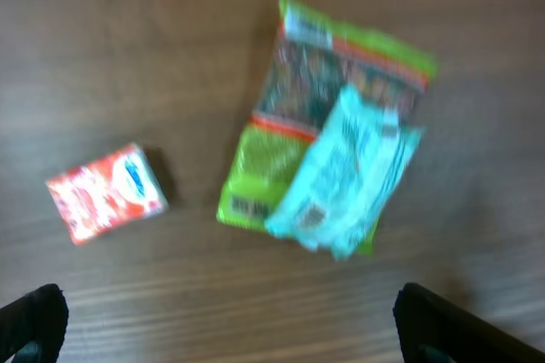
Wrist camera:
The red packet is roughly 5.0 cm across.
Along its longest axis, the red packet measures 7.3 cm.
